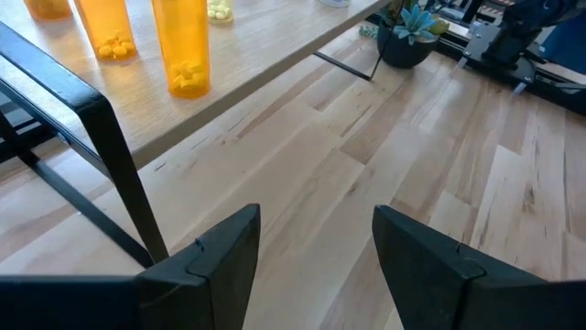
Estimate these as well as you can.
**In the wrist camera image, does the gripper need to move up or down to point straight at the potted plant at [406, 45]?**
up

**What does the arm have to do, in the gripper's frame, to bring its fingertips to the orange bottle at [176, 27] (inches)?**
left 2.6 inches, up 2.7 inches and forward 2.2 inches

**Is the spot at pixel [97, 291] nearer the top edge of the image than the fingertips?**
no

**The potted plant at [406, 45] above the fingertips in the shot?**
yes

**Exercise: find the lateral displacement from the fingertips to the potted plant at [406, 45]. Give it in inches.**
right 6.4 inches

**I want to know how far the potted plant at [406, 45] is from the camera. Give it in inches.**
about 18.2 inches

